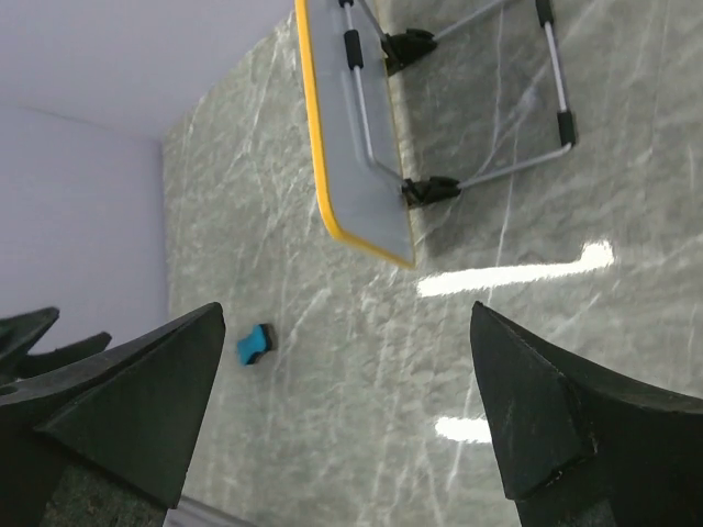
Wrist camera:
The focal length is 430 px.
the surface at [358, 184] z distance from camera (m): 0.269
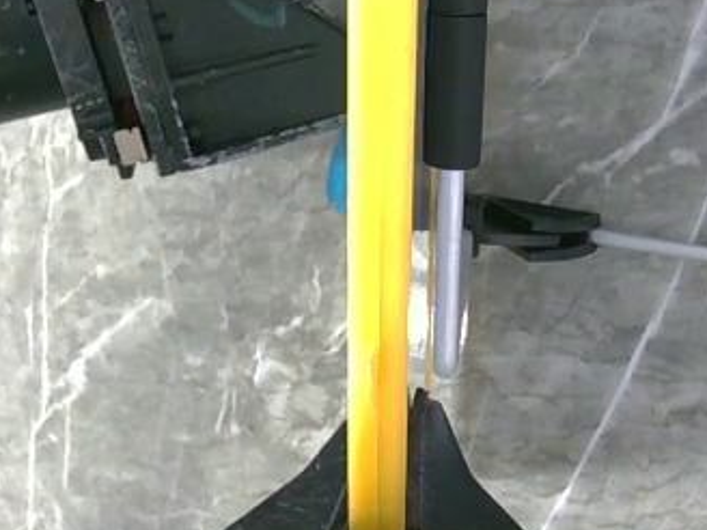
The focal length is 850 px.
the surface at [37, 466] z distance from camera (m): 0.508
